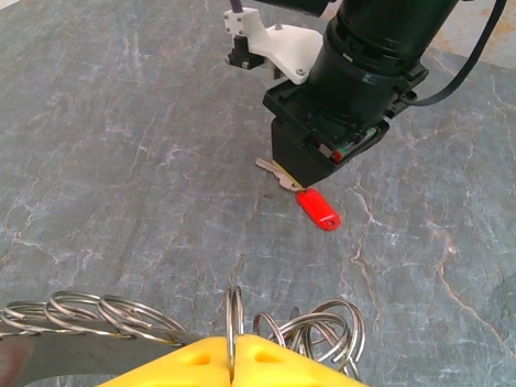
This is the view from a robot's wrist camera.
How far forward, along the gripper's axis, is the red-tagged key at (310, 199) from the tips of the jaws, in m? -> About 0.266 metres
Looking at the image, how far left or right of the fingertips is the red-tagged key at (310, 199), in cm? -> 6.8 centimetres right
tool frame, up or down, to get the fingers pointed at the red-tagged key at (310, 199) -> Down
